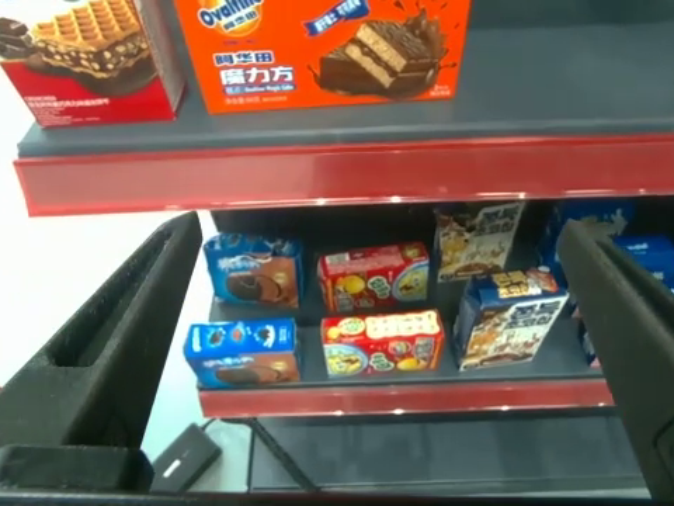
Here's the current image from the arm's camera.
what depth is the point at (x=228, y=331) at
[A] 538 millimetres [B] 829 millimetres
A

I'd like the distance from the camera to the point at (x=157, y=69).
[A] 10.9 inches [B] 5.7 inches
A

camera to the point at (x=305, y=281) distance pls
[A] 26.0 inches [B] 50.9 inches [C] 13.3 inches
A

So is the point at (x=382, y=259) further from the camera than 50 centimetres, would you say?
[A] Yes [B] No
A

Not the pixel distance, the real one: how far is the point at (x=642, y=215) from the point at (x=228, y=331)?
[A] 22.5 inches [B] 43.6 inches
A

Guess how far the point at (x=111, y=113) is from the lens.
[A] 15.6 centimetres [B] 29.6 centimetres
B

